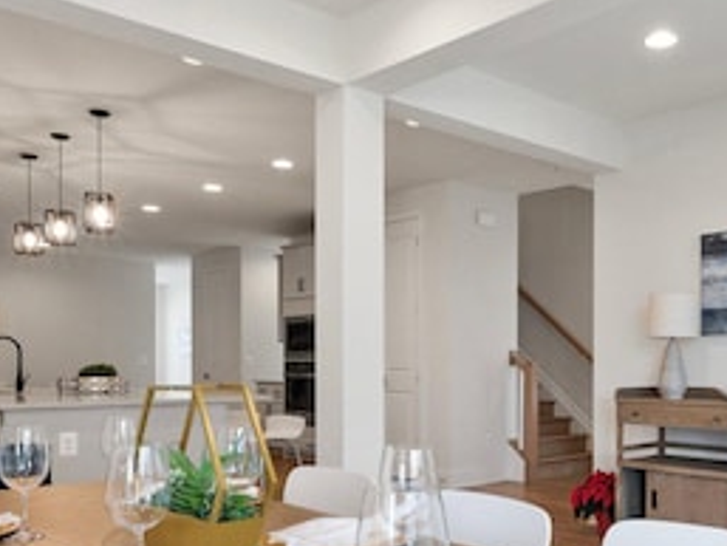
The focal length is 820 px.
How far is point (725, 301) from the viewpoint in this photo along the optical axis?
14.2ft

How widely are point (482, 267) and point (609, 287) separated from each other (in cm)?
177

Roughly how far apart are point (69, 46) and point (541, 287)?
5.78 m

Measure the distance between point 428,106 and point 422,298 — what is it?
2873mm

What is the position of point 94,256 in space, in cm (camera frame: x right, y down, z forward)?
(-346, -16, 1161)

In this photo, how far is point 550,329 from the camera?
8.15 metres

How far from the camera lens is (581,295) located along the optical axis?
27.2 feet

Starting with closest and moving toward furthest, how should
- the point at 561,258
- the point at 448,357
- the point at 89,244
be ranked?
the point at 448,357 < the point at 561,258 < the point at 89,244

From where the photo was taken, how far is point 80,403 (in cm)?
475

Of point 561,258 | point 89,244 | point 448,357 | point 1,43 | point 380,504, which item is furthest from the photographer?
point 89,244

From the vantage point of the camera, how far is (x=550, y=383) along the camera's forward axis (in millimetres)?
7719

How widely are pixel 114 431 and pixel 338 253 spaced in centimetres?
217

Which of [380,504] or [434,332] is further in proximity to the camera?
[434,332]

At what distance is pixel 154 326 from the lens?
39.7ft

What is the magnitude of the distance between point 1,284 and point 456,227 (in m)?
6.84

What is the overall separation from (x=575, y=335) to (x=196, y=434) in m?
4.65

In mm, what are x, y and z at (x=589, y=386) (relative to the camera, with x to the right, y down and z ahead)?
(2251, 1120, 7727)

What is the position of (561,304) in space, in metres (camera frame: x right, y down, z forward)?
(2.14, 0.34, 8.49)

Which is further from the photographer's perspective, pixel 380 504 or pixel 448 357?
pixel 448 357

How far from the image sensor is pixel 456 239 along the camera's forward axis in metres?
6.59

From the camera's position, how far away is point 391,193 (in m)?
7.16

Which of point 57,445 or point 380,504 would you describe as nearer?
point 380,504

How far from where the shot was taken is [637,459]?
4.32m
